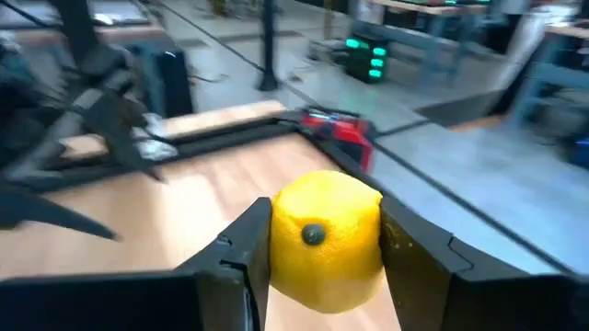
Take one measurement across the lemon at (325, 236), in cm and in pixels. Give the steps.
True size ≈ 4.7 cm
Edges: (325, 171), (325, 313)
Size in the image = 313 - 171 = 142 px
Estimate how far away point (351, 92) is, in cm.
328.1
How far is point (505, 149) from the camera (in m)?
2.365
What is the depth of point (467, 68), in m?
4.016
